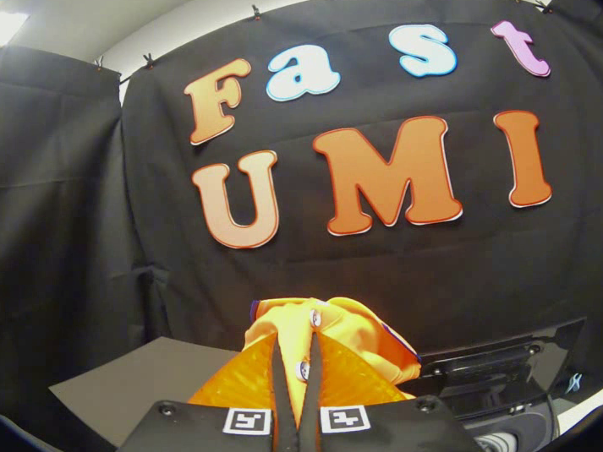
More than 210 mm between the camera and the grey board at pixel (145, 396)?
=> yep
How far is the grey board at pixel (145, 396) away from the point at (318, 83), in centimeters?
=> Straight line: 98 cm.
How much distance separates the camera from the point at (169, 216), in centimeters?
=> The point at (169, 216) sits about 90 cm away.
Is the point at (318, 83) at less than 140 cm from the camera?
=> yep
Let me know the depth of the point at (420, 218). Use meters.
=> Approximately 0.68 m.
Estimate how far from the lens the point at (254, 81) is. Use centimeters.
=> I'd estimate 78 cm.
